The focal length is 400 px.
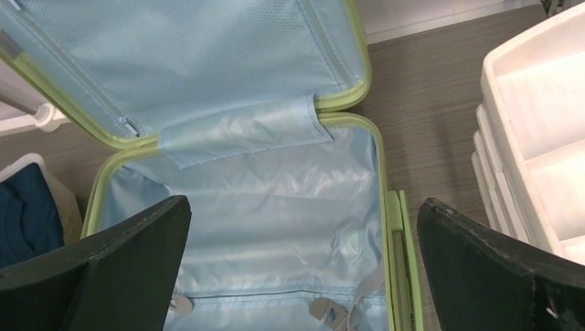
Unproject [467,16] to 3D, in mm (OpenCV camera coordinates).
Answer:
(277, -235, 608)

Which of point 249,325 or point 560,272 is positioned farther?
point 249,325

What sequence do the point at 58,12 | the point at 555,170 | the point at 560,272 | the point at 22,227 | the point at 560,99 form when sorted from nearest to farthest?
the point at 560,272, the point at 555,170, the point at 560,99, the point at 58,12, the point at 22,227

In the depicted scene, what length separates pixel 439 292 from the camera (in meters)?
0.124

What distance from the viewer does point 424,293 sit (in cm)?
48.9

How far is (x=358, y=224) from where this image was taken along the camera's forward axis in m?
0.520

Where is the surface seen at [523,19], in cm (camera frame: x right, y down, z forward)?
(35.0, -22.1, 57.6)

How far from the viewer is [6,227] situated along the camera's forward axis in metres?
0.600

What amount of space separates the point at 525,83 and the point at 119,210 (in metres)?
0.549

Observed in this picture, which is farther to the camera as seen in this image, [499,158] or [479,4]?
[479,4]

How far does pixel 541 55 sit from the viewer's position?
315mm

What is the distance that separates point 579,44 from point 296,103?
11.51 inches

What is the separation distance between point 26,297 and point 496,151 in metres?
0.392

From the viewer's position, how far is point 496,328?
0.087 m

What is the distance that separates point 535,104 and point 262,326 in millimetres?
420

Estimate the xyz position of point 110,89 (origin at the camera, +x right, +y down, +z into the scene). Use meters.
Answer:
(-0.249, -0.105, 0.547)

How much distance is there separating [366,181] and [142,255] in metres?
0.465

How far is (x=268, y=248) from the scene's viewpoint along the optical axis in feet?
1.850

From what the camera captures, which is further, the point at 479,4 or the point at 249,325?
the point at 479,4

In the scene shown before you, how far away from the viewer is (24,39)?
493mm

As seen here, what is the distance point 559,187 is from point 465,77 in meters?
0.334

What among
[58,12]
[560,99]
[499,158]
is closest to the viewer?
[560,99]

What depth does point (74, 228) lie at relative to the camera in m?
0.655
